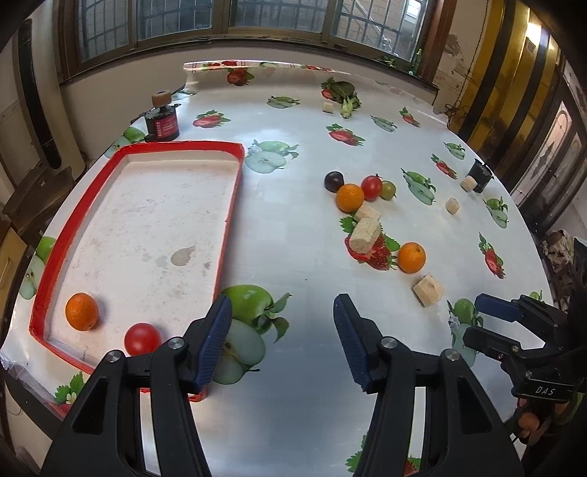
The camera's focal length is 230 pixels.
Need to know if the spot at (310, 109) is further from the camera than the spot at (133, 348).
=> yes
Farther one, the spot at (115, 280) or the spot at (265, 75)?
=> the spot at (265, 75)
How far into the scene is the spot at (218, 382), counting from the camera?
=> 14.9 cm
Checking: how far is the spot at (370, 265) from my camera right now?
=> 23.2 cm
What is the depth value of the spot at (252, 350)?
=> 16.9 cm
Based on this photo, what's the distance between the spot at (218, 382) and the spot at (115, 280)?
=> 14.1 cm
